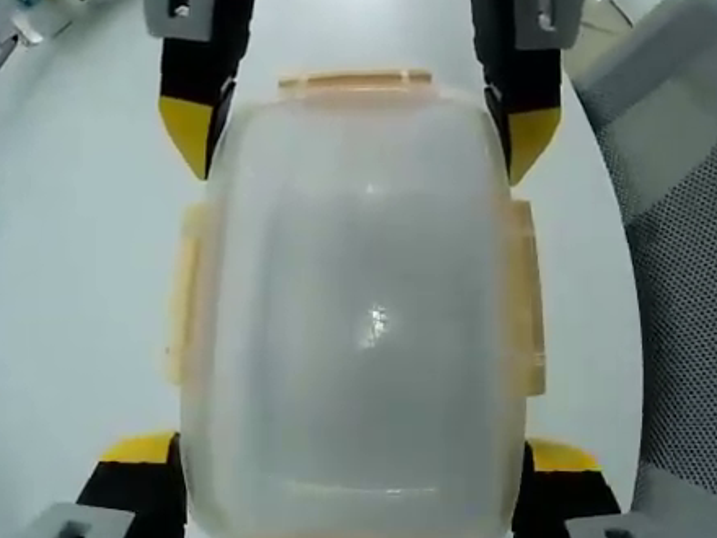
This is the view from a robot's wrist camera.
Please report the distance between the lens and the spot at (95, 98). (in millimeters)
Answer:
257 millimeters.
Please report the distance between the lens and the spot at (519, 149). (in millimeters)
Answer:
107 millimeters.
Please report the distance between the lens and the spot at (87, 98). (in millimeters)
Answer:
261 millimeters.
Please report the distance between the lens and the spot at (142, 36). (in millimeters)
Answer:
283 millimeters.
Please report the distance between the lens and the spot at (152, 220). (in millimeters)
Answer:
200 millimeters.
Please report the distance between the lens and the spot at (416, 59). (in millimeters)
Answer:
223 millimeters.
